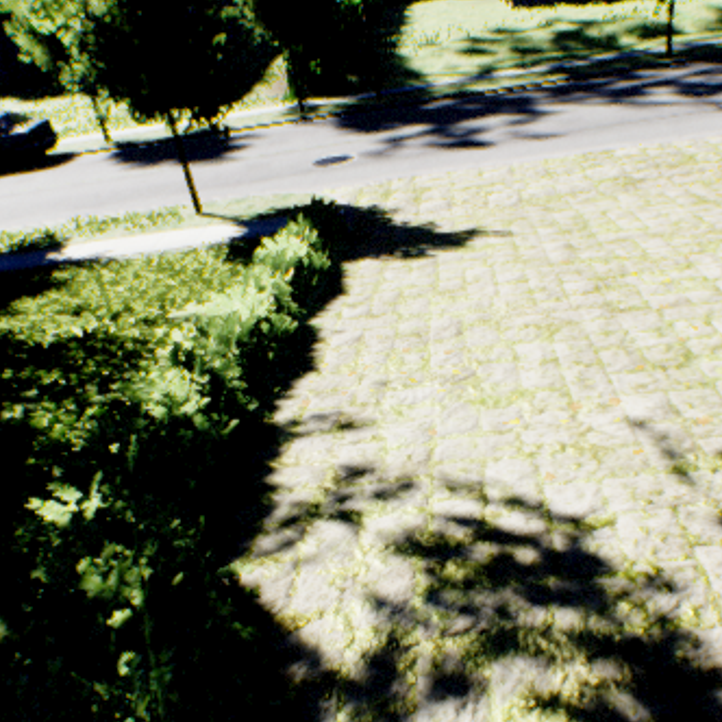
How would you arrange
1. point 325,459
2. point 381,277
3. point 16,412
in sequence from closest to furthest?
point 325,459 < point 16,412 < point 381,277

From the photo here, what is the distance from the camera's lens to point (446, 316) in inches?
315

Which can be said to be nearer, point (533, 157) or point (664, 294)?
point (664, 294)

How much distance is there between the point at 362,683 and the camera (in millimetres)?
3372

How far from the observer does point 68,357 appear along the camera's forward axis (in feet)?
26.5

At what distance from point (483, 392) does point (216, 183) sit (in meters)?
13.9

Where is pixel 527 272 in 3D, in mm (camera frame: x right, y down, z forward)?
(2164, -1100, 9028)

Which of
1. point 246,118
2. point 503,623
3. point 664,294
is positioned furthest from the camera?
point 246,118

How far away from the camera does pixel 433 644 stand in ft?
11.5

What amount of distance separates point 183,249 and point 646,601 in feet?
38.0

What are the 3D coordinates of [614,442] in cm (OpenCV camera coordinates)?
(186, 61, 494)

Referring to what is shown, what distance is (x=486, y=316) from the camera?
25.6ft

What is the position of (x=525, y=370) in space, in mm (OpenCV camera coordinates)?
(1516, 109, 6324)

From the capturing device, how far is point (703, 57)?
22020mm

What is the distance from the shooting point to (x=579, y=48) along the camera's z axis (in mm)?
27615

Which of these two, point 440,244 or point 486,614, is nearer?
point 486,614

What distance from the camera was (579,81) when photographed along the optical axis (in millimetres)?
22448

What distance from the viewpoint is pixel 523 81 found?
2337 centimetres

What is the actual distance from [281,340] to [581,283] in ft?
11.9

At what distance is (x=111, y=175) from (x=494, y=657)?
2081 centimetres

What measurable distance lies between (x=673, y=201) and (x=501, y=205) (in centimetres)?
296

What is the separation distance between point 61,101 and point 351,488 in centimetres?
3592

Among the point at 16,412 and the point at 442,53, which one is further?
the point at 442,53
